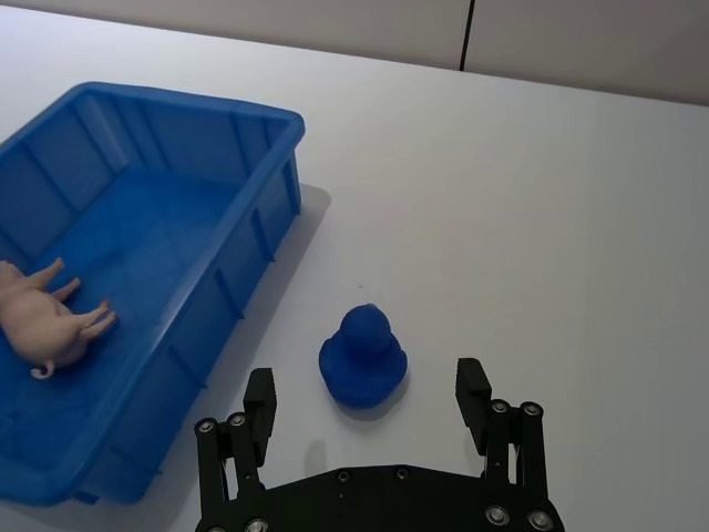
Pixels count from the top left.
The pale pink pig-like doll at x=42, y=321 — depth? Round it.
roughly 0.25 m
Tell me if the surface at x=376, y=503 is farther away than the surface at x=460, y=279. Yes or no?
no
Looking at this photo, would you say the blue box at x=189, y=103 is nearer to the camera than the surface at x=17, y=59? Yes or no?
yes
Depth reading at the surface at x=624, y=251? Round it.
roughly 0.30 m
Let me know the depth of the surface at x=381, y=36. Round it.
roughly 0.46 m
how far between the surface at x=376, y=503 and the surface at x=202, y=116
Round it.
roughly 0.28 m
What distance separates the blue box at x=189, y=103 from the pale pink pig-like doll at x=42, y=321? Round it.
roughly 0.17 m
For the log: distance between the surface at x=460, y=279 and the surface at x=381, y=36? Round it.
roughly 0.31 m
